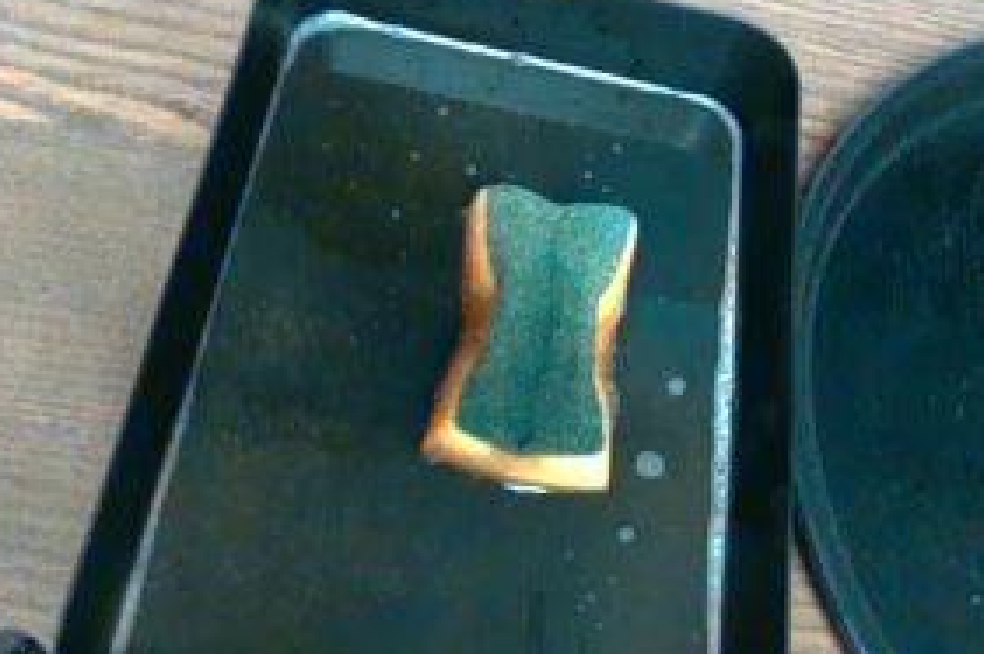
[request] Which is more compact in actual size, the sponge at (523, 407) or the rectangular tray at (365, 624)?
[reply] The sponge.
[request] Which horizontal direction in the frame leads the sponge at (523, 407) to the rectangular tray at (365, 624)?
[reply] Left.
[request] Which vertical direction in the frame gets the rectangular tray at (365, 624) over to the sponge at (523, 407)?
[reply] Up.
